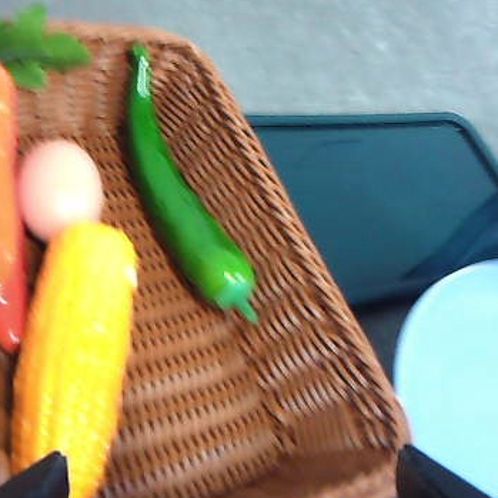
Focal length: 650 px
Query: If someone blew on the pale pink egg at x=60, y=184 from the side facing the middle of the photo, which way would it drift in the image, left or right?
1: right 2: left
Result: 2
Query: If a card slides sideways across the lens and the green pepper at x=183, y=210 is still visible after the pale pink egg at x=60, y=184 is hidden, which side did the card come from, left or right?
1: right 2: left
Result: 2
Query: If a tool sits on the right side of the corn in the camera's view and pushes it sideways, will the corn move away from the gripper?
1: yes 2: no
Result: 1
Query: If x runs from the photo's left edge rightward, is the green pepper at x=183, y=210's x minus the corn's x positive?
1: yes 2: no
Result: 1
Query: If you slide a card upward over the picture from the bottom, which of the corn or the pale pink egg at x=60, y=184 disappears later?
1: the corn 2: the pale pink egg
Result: 2
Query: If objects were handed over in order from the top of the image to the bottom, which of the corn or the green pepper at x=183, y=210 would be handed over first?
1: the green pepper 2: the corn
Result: 1
